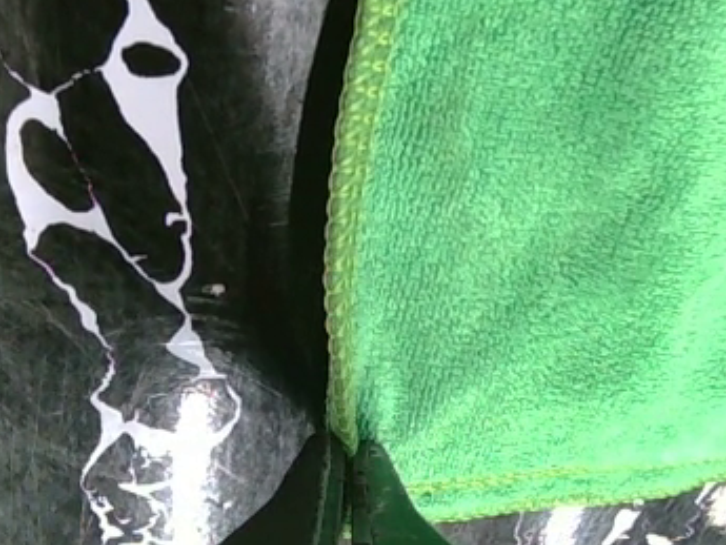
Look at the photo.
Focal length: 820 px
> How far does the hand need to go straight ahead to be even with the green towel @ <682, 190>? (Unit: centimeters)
3.2 centimeters.
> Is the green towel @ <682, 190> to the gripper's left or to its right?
Right.
